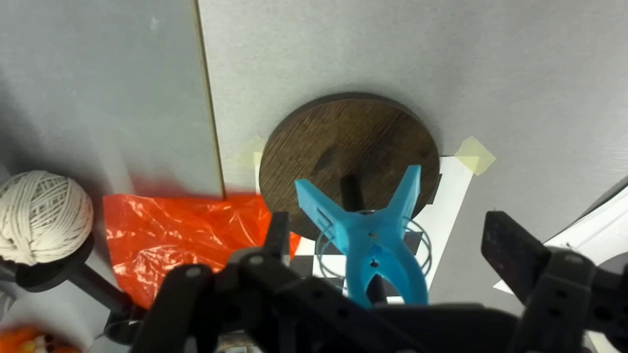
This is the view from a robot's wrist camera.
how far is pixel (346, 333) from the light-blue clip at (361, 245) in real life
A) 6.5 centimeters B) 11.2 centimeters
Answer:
B
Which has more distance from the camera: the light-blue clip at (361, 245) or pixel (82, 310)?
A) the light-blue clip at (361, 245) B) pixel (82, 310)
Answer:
B
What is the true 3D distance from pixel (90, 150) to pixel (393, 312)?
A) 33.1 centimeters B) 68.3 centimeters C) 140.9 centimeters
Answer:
A
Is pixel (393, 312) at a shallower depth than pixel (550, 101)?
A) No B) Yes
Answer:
B
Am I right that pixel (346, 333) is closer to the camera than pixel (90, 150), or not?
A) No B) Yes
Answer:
B
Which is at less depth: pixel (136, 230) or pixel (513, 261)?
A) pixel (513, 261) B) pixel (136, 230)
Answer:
A
